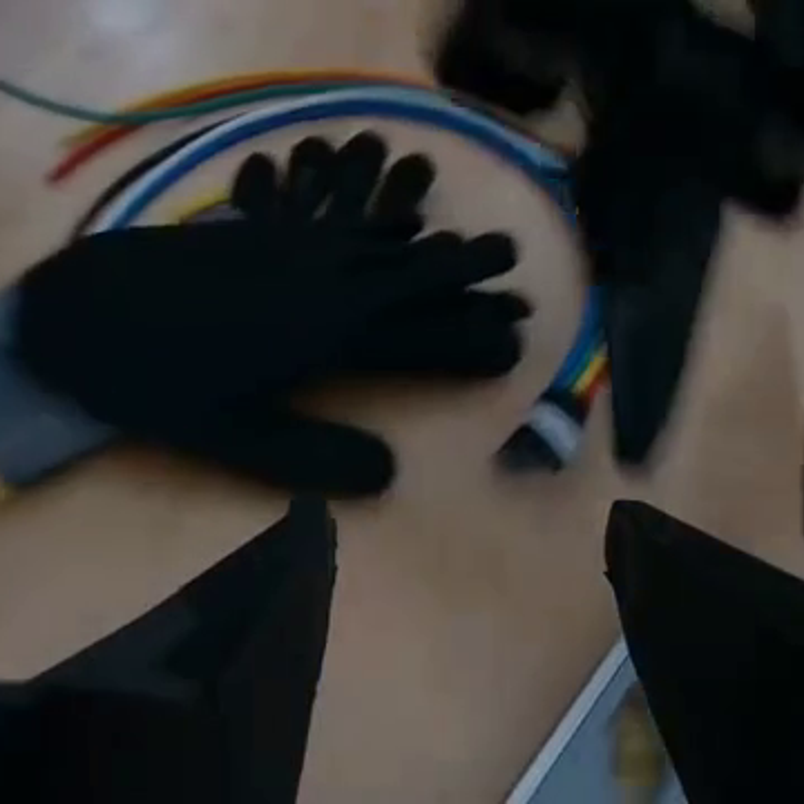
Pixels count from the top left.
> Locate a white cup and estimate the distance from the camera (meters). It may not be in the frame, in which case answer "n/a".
n/a
